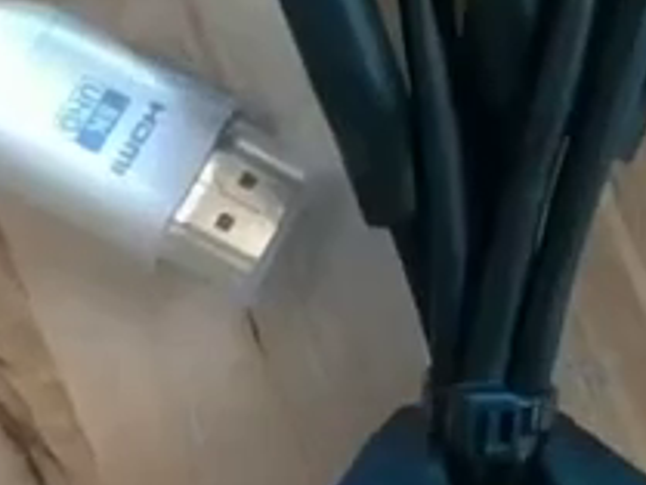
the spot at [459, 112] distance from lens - 9 centimetres
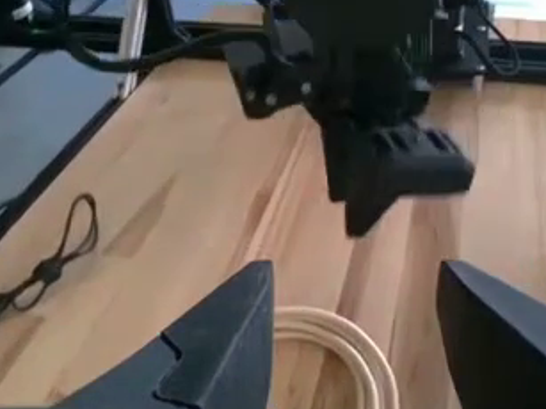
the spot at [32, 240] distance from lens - 54 centimetres
